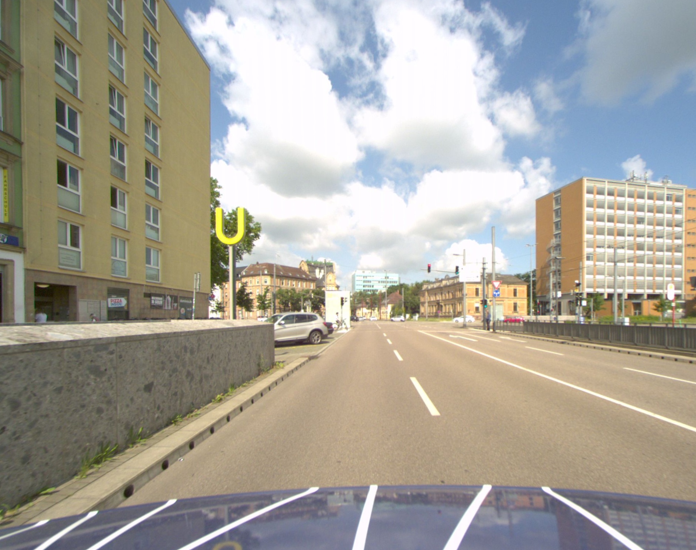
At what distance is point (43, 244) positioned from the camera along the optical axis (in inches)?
610

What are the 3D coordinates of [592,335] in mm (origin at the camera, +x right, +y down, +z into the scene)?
(11817, 2870, 14973)

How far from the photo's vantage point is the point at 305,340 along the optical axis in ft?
53.8

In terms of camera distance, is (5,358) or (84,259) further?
(84,259)

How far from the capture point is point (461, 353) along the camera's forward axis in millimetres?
12347

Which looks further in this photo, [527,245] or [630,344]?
[527,245]

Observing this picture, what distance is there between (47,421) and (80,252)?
17.9m

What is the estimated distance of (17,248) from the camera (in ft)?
47.8

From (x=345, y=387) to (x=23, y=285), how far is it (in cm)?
1476

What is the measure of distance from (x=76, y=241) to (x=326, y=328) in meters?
12.6

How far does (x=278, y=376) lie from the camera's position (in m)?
8.45

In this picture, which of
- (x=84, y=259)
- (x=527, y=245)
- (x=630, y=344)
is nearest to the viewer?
(x=630, y=344)

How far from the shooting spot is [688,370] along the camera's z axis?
8802mm

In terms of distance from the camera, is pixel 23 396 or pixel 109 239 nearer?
pixel 23 396

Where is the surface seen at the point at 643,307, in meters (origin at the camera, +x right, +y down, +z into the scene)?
(69.86, 7.65, 73.05)

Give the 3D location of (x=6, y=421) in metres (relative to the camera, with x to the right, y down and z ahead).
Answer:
(-2.51, 1.10, 2.59)

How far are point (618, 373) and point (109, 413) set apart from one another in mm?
10890

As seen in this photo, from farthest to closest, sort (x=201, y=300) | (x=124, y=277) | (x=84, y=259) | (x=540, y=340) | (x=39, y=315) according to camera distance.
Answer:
(x=201, y=300) > (x=124, y=277) > (x=540, y=340) > (x=84, y=259) > (x=39, y=315)

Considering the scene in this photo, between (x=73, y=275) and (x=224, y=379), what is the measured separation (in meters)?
14.9

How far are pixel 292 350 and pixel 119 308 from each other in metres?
11.2

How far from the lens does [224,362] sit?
616 centimetres

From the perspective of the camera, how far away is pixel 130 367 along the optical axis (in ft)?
12.7

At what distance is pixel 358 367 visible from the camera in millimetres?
10221
